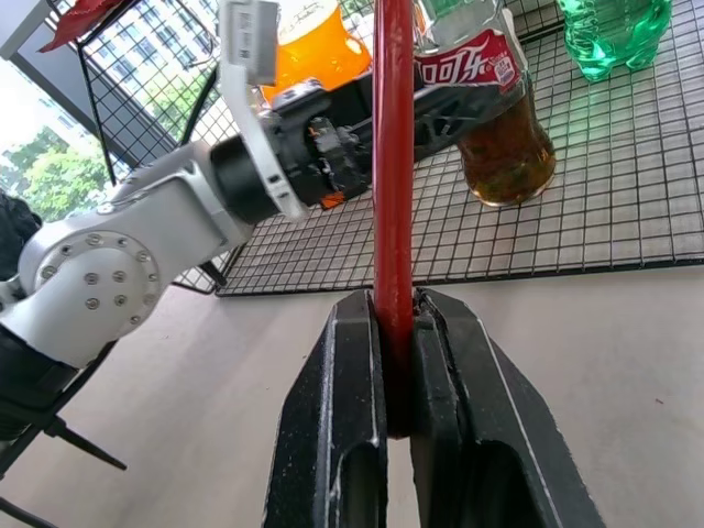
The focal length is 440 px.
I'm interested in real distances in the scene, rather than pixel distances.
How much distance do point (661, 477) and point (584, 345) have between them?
59 millimetres

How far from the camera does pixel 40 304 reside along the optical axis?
193 millimetres

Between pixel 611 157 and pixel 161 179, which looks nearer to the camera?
pixel 161 179

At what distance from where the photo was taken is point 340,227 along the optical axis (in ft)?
1.17

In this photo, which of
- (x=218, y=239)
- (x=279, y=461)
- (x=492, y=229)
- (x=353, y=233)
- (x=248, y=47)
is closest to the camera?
(x=279, y=461)

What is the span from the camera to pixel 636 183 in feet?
0.77

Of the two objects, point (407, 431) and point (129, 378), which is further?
point (129, 378)

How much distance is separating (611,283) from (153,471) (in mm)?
307

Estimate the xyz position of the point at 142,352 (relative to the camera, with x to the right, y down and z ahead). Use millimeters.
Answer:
(-189, 82, 398)

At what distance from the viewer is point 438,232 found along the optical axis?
29.6 centimetres

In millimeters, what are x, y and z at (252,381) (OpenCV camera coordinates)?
(-66, 81, 301)

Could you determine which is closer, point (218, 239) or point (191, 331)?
point (218, 239)

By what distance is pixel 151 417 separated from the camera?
334 millimetres

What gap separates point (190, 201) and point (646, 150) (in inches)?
9.87

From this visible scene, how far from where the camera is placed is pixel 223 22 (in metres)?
0.17

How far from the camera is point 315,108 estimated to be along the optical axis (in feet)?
0.66

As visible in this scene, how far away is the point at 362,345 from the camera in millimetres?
72

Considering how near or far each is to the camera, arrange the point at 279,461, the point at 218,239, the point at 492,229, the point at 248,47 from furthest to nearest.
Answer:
the point at 492,229
the point at 218,239
the point at 248,47
the point at 279,461

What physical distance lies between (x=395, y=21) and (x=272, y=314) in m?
0.28

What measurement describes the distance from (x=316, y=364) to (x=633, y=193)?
9.19 inches

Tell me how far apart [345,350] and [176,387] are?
31.2cm

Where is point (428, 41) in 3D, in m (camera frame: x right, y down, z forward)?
(0.038, -0.107, 0.207)

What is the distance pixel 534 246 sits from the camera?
0.25m
